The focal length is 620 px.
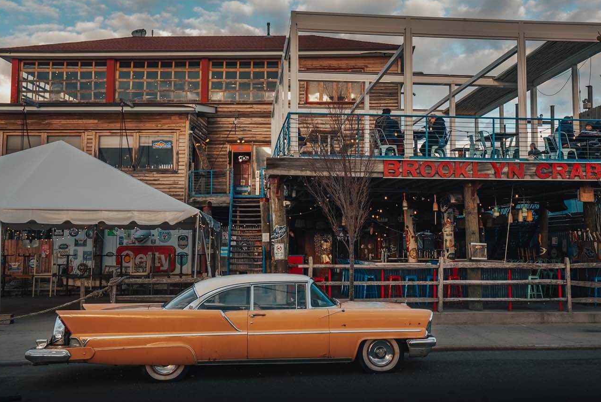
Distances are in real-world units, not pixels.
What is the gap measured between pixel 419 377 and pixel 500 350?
2.93 metres

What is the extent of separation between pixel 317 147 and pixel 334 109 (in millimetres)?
1217

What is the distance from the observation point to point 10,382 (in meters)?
8.58

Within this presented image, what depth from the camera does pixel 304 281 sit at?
8974 mm

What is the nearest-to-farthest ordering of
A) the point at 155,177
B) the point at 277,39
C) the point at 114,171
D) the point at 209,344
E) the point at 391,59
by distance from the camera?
1. the point at 209,344
2. the point at 114,171
3. the point at 391,59
4. the point at 155,177
5. the point at 277,39

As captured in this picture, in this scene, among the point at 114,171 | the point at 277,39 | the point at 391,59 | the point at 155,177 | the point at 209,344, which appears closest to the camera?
the point at 209,344

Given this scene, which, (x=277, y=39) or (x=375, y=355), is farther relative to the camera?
(x=277, y=39)

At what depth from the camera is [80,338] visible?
27.2ft

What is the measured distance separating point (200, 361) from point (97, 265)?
1677 cm

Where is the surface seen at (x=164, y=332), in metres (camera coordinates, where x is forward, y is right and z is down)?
(8.39, -1.80, 1.74)

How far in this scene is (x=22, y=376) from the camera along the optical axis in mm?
9011

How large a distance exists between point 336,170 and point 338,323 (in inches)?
216

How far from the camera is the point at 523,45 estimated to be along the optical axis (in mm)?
16533

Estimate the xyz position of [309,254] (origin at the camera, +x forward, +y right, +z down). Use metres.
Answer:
(25.38, 0.36, 2.17)

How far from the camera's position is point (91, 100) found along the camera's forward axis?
88.0ft

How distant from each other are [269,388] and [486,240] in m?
17.7

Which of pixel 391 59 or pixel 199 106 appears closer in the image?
pixel 391 59

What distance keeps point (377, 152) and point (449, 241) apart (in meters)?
3.20

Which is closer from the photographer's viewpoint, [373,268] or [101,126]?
[373,268]

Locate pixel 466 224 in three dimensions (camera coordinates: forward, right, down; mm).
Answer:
(16215, 4378, 626)

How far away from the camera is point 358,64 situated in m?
26.6

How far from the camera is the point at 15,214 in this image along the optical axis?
42.9 feet

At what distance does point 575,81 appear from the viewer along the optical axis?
18602mm
